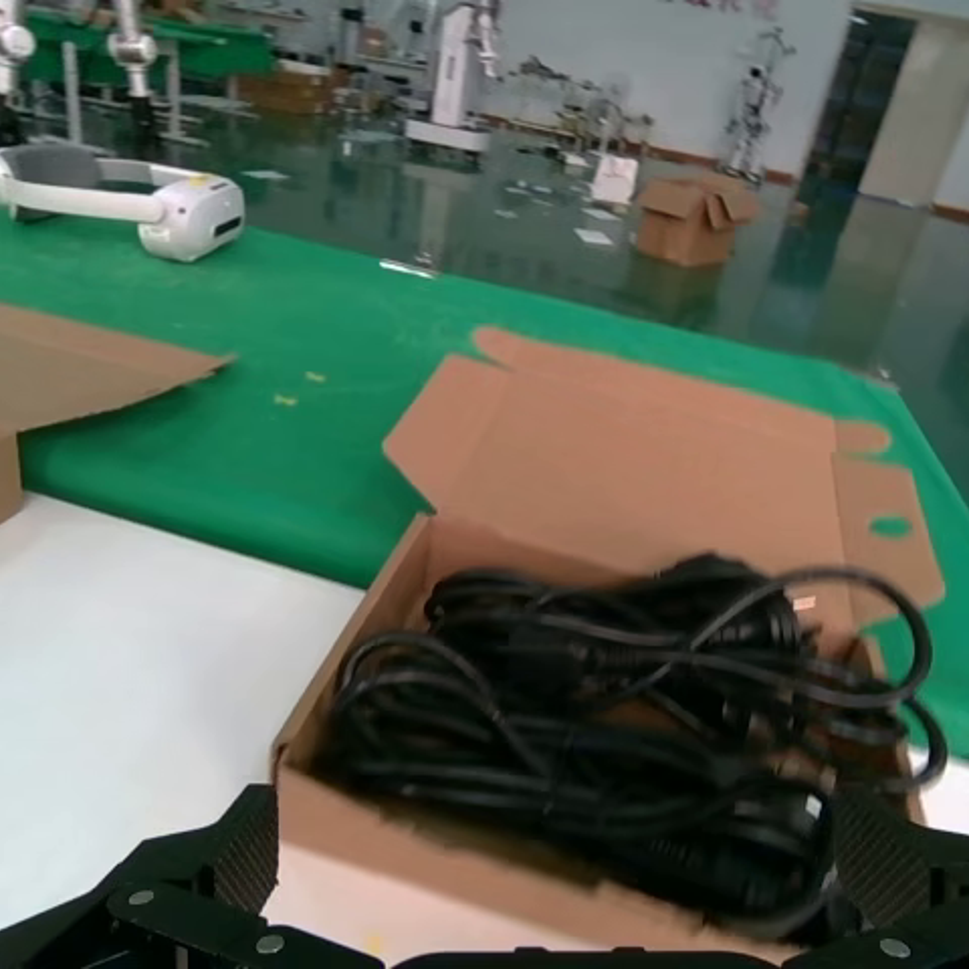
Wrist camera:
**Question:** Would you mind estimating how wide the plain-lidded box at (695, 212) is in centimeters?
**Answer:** approximately 58cm

